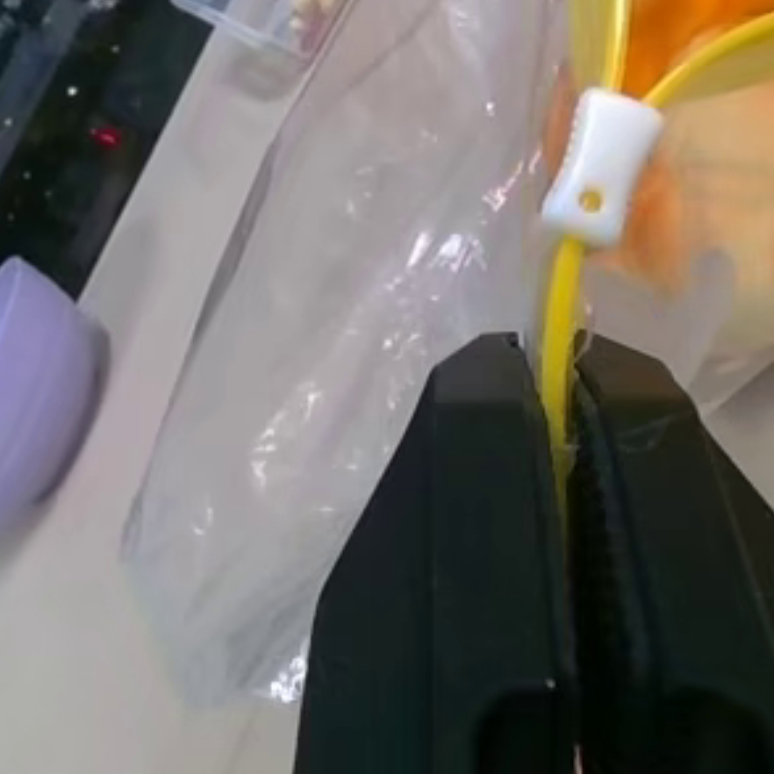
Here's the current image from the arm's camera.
Query: Actual length of the small white slider, please. I need it in inches. Return JSON.
Result: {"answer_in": 0.5}
